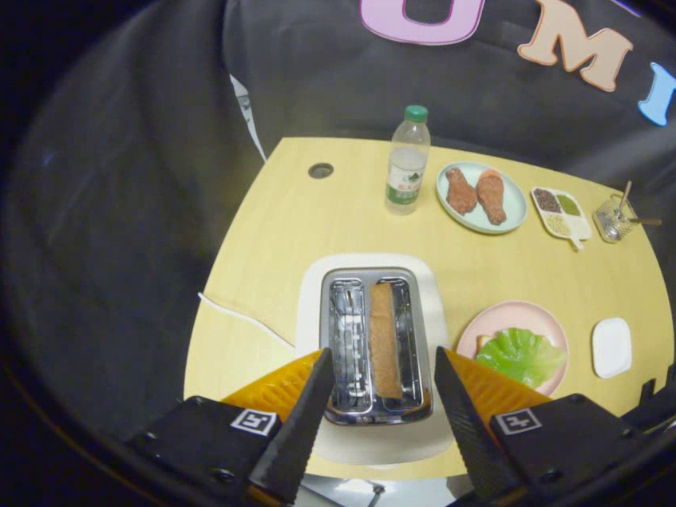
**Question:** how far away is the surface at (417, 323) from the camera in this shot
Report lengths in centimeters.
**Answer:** 20.1 cm.

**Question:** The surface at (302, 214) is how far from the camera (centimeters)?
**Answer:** 49.7 cm.

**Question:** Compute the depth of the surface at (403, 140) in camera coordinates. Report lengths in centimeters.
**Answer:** 33.6 cm.

